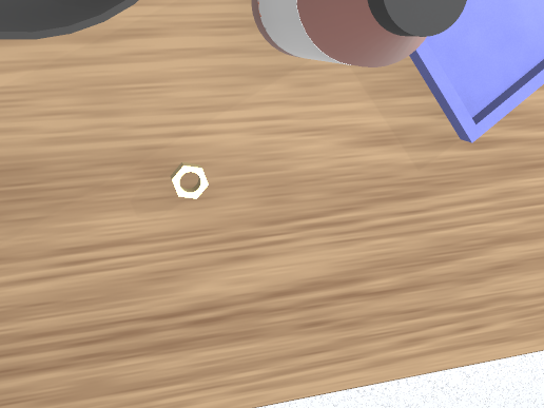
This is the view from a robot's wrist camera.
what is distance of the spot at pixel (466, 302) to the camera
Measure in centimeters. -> 39.4 cm
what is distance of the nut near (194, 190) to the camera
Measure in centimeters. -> 32.8 cm
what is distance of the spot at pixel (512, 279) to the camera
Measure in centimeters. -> 39.9 cm
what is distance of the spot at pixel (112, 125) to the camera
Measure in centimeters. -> 31.7 cm
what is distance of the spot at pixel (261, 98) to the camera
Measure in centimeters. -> 33.1 cm
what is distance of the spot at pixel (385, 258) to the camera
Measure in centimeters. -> 37.2 cm
